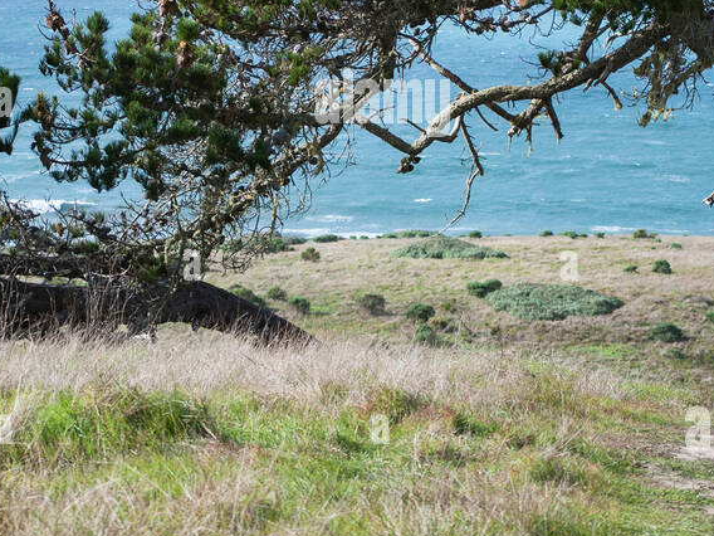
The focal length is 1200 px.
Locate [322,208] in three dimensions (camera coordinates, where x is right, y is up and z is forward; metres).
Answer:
(-2.13, 3.70, 73.96)

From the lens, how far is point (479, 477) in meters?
7.14

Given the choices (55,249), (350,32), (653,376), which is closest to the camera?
(350,32)

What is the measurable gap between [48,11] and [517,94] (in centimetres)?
495

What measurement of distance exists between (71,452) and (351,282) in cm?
2850

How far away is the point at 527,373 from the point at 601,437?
72.5 inches

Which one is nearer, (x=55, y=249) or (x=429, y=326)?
(x=55, y=249)

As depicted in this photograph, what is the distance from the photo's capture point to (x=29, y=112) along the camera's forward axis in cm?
1308

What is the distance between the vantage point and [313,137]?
12.9m

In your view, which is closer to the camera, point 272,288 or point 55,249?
point 55,249

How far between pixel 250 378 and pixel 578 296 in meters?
23.9

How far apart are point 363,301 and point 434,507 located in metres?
25.8

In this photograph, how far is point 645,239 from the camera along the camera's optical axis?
46.9 m

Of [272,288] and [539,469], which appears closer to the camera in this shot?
[539,469]

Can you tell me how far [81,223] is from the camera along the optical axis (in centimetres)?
1398

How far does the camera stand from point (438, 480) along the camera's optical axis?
6.79m

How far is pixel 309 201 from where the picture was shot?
42.3 feet

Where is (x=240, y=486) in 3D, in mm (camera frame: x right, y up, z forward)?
(-562, -1052, 5945)

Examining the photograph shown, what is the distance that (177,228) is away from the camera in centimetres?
1343

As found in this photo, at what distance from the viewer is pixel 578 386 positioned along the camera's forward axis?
39.9 feet

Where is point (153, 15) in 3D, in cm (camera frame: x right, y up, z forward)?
(-205, 254, 1198)

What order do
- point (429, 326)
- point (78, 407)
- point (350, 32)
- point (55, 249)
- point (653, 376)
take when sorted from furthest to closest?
point (429, 326) → point (653, 376) → point (55, 249) → point (350, 32) → point (78, 407)

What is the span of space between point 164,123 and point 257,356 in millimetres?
2722
